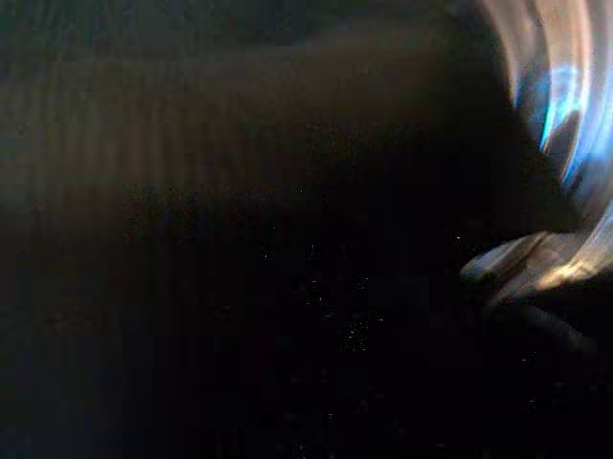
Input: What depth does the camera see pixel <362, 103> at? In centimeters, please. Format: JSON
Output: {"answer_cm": 9.6}
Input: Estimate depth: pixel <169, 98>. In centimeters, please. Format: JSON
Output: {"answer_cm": 6.5}
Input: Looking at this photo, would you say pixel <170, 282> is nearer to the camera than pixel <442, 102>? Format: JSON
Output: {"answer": true}
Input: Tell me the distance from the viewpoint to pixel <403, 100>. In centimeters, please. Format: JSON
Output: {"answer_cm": 9.9}
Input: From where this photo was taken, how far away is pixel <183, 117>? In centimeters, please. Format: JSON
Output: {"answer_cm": 6.1}
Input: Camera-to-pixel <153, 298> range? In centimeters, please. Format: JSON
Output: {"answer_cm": 6.0}
